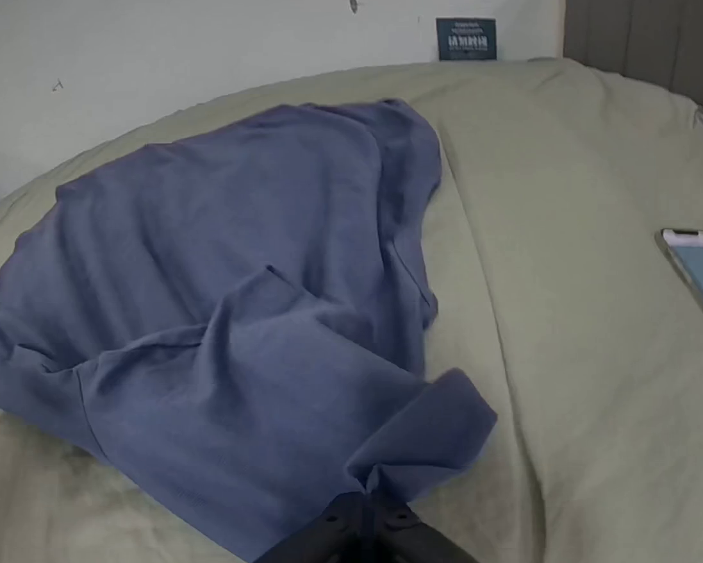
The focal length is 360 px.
What's the distance to the surface at (275, 450) from the camera position? Use centimeters. Answer: It's about 14.4 cm away.
What's the distance to the surface at (473, 294) from the camera position? Use centimeters. Answer: It's about 21.4 cm away.
What's the distance to the surface at (461, 328) from the camera position? Use centimeters. Answer: It's about 19.6 cm away.
What's the distance to the surface at (205, 211) from the camera position? Use centimeters. Answer: It's about 31.6 cm away.
What's the distance to the surface at (378, 177) from the camera position? Use centimeters. Answer: It's about 30.3 cm away.
What's the distance to the surface at (673, 269) from the camera position? Use centimeters. Answer: It's about 20.3 cm away.
